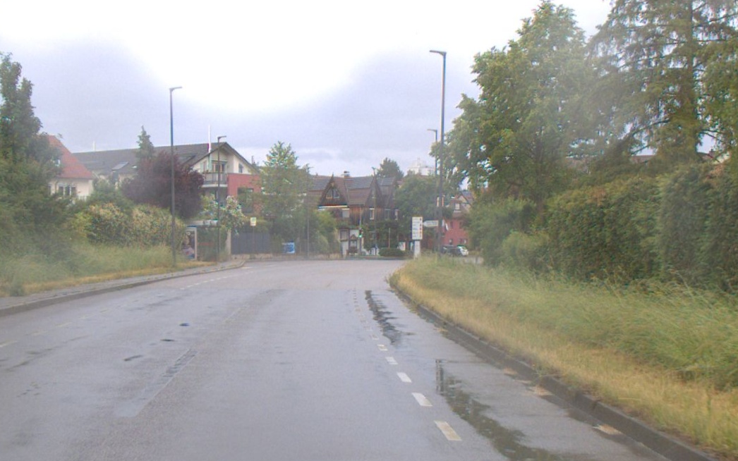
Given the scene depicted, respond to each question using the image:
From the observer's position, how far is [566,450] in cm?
871

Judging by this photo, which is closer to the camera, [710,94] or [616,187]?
[710,94]

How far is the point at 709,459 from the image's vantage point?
26.2 ft

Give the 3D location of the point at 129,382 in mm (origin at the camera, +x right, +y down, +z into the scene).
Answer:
(-2587, 1566, 12151)

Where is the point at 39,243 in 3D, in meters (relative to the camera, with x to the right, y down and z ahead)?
(-11.10, 0.41, 37.74)

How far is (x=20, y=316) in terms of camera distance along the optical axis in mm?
21614

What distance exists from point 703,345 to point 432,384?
315 cm

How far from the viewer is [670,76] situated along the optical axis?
33.1 m

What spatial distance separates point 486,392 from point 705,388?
258 centimetres

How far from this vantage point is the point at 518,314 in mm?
19036

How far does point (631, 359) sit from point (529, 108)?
3986cm

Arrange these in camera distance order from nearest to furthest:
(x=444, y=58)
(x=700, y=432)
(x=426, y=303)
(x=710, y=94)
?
1. (x=700, y=432)
2. (x=710, y=94)
3. (x=426, y=303)
4. (x=444, y=58)

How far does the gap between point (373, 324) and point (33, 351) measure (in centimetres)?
847

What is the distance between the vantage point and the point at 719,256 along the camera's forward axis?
70.9 feet

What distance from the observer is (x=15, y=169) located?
38.6m

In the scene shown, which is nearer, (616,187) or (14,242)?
(616,187)

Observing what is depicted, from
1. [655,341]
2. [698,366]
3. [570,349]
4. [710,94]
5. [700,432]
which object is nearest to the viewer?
[700,432]

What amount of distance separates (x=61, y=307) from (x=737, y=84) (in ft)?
49.1

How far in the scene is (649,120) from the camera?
33364mm

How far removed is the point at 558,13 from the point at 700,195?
105ft

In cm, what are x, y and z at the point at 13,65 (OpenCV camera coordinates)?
(-1351, -600, 4260)

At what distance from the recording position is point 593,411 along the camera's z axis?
10785mm

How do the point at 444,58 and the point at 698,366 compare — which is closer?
the point at 698,366
